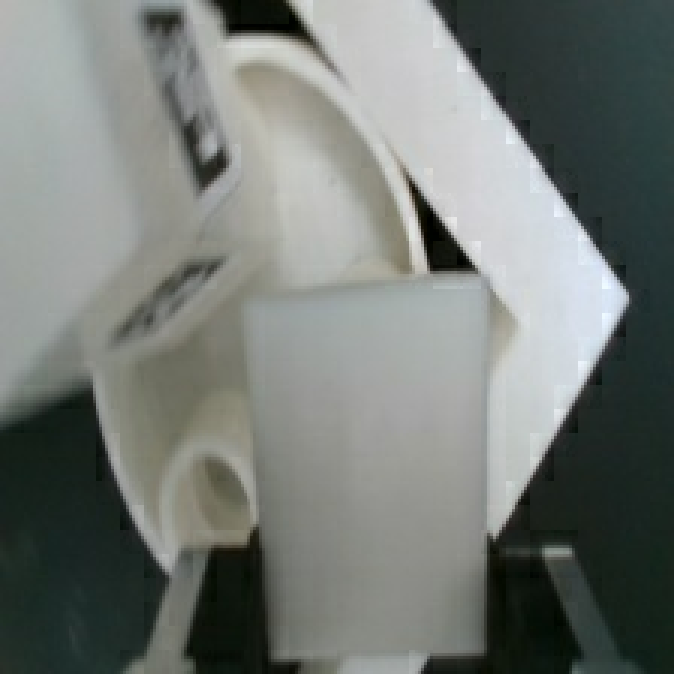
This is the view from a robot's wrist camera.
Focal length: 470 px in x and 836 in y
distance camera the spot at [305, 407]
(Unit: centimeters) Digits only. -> 7.3
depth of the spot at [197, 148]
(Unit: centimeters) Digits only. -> 8.8
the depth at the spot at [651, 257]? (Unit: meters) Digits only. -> 0.151
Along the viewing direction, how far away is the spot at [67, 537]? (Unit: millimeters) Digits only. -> 190
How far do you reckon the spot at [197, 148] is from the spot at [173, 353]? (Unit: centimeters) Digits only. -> 8.6
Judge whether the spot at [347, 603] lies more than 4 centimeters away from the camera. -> yes
